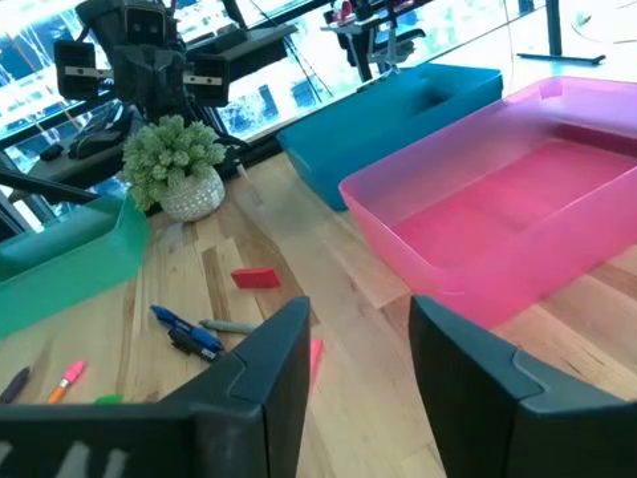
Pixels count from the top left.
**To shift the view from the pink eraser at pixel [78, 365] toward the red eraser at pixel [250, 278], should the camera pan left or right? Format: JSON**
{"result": "right"}

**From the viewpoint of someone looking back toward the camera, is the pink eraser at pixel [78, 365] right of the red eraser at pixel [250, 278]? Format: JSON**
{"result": "yes"}

